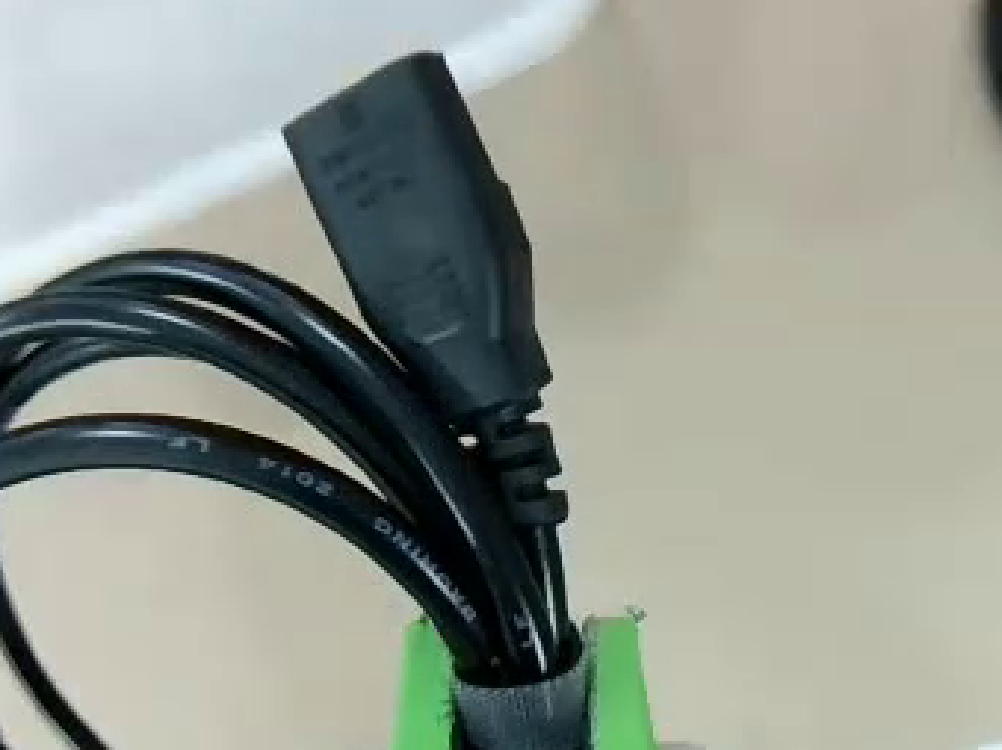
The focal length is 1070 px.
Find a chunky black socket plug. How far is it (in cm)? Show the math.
Position in the image: (427, 234)
Endpoints: (358, 83), (508, 410)
Size in pixels = √((508 - 358)² + (410 - 83)²) = 360 px
Physical size ≈ 4.2 cm
Depth = focal length · physical size / size in pixels = 1070 · 4.2 / 360 = 12.5 cm
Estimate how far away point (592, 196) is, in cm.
43.5
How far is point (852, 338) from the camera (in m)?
0.43
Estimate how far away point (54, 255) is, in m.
0.35
